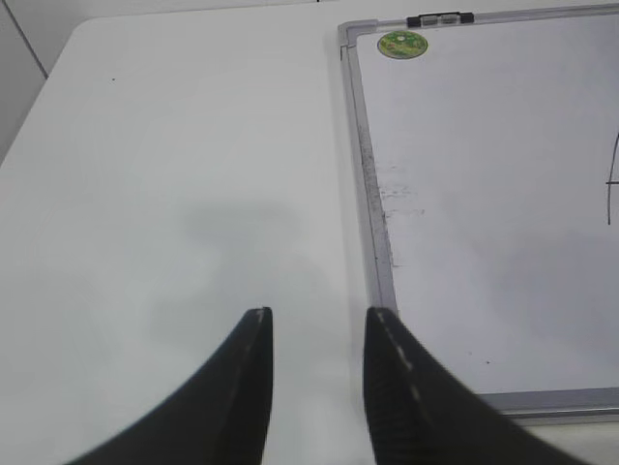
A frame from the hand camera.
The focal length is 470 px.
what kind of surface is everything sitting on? it's a plain, smooth white tabletop.
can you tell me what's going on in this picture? a robot's dark gripper fingers point toward a white surface, with a grey-framed whiteboard on the right that has a green oval sticker and a few dark marks.
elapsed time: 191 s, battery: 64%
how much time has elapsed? 191 seconds
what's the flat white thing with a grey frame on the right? a small whiteboard
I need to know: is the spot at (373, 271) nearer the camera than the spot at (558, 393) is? no
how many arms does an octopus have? an octopus has eight arms.
